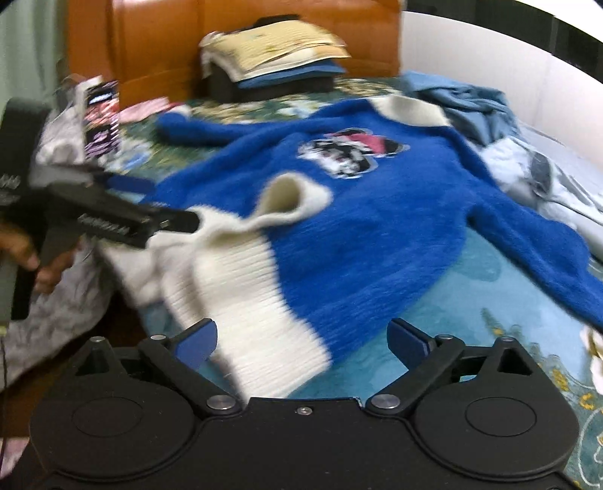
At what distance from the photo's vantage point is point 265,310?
20.1cm

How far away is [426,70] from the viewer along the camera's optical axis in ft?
4.82

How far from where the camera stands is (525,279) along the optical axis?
10.02 inches

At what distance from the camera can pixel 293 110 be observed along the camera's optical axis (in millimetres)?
695

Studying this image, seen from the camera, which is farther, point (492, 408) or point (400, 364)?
point (400, 364)

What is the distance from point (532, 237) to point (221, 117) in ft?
2.26

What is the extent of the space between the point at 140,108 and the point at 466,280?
856 millimetres

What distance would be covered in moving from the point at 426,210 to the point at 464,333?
0.15 m

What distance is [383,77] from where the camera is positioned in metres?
1.31

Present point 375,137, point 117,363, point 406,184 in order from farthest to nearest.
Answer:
point 375,137
point 406,184
point 117,363

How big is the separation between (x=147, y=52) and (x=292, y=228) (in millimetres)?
811

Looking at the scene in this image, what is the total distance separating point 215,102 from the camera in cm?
73.2

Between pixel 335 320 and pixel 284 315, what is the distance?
3.6 cm

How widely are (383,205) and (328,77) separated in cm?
81.7

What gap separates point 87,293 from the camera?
47.9 cm

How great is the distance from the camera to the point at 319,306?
0.21 metres

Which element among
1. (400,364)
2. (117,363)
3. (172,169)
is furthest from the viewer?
(172,169)

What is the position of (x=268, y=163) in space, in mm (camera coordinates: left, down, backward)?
(44, -105, -320)

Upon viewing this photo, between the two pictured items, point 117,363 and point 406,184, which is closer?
point 117,363

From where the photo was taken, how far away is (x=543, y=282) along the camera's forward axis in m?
0.24

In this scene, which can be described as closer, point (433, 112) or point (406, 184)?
point (406, 184)

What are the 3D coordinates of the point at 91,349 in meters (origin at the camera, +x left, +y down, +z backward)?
(0.068, 0.031, -0.066)

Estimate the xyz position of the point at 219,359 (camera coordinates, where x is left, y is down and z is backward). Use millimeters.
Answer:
(59, 73, -177)
